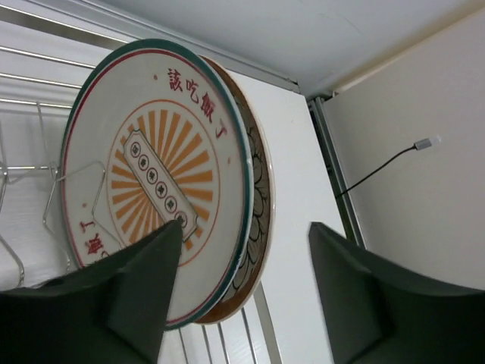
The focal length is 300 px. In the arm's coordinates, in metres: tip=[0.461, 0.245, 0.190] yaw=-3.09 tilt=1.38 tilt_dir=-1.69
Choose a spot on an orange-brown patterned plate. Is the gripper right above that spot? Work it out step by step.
Orange-brown patterned plate: at (260, 189)
Going straight down, the gripper lands at: (106, 280)
Error right in the image ≈ 0.012 m
Error up in the image ≈ 0.024 m
Image right, in the arm's axes = (cos(yaw), sin(yaw)) = (cos(-3.09), sin(-3.09)) = (-0.999, -0.052)
Image up, in the arm's axes = (-sin(yaw), cos(yaw)) = (0.052, -0.999)
Move = error right · image right + error up · image up = 0.012 · (-0.999, -0.052) + 0.024 · (0.052, -0.999) = (-0.011, -0.025) m
Goal = tip + move = (0.461, 0.245) + (-0.011, -0.025) = (0.450, 0.220) m
Length of the move = √((-0.011)² + (-0.025)²) = 0.027 m
Lined up (within 0.02 m)? 0.027 ≥ 0.02, so no
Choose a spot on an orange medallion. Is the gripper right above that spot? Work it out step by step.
Orange medallion: at (151, 174)
Going straight down, the gripper lands at: (106, 280)
Error right in the image ≈ -0.019 m (as if seen from straight overhead; perspective puts the point's pixel right of the landing spot)
Error up in the image ≈ 0.056 m
Image right, in the arm's axes = (cos(yaw), sin(yaw)) = (cos(-3.09), sin(-3.09)) = (-0.999, -0.052)
Image up, in the arm's axes = (-sin(yaw), cos(yaw)) = (0.052, -0.999)
Move = error right · image right + error up · image up = -0.019 · (-0.999, -0.052) + 0.056 · (0.052, -0.999) = (0.022, -0.055) m
Goal = tip + move = (0.461, 0.245) + (0.022, -0.055) = (0.483, 0.190) m
Length of the move = √(0.022² + (-0.055)²) = 0.059 m
Lined up (within 0.02 m)? 0.059 ≥ 0.02, so no
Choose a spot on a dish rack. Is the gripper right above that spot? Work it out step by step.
Dish rack: at (23, 174)
Going straight down, the gripper lands at: (106, 280)
Error right in the image ≈ -0.090 m
Error up in the image ≈ 0.081 m
Image right, in the arm's axes = (cos(yaw), sin(yaw)) = (cos(-3.09), sin(-3.09)) = (-0.999, -0.052)
Image up, in the arm's axes = (-sin(yaw), cos(yaw)) = (0.052, -0.999)
Move = error right · image right + error up · image up = -0.090 · (-0.999, -0.052) + 0.081 · (0.052, -0.999) = (0.094, -0.076) m
Goal = tip + move = (0.461, 0.245) + (0.094, -0.076) = (0.555, 0.169) m
Length of the move = √(0.094² + (-0.076)²) = 0.121 m
Lined up (within 0.02 m)? 0.121 ≥ 0.02, so no
